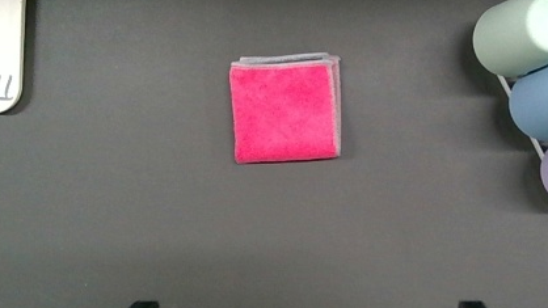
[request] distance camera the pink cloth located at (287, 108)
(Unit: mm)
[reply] 582 millimetres from the camera.
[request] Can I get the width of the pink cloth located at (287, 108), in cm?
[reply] I'd say 12.3 centimetres.
